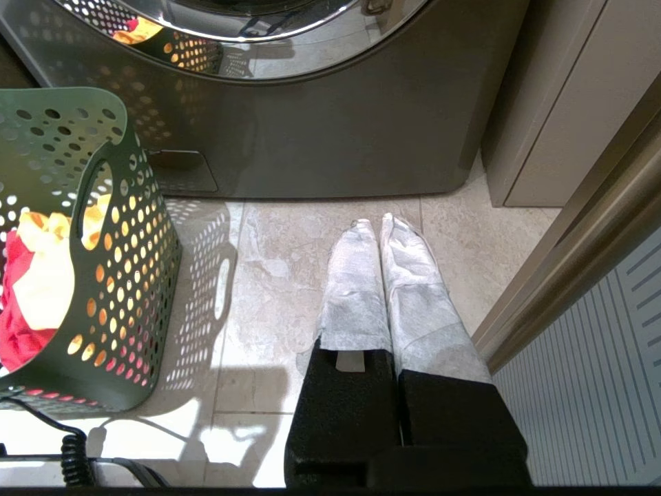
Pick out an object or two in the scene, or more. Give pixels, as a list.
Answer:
- coiled black cable [64, 448]

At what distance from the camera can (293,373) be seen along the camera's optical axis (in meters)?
0.700

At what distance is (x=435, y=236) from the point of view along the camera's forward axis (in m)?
0.800

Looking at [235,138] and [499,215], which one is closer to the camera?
[235,138]

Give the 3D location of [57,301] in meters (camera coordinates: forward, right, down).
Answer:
(0.584, -0.348, 0.068)

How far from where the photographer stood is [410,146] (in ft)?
2.320

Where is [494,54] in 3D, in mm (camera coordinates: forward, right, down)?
(564, 209, -246)

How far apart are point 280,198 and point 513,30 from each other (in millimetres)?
474

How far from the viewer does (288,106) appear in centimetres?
63.7

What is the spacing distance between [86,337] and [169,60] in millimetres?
343

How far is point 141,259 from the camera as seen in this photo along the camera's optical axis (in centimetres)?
61.4

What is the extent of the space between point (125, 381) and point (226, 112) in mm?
392

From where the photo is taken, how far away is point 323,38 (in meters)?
0.527

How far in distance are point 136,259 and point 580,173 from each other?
683 mm

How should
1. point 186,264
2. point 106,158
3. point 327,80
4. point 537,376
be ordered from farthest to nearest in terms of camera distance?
1. point 186,264
2. point 327,80
3. point 106,158
4. point 537,376

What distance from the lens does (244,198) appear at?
836 mm

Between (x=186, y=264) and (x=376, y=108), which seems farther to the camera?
(x=186, y=264)

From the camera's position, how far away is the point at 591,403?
0.321 m
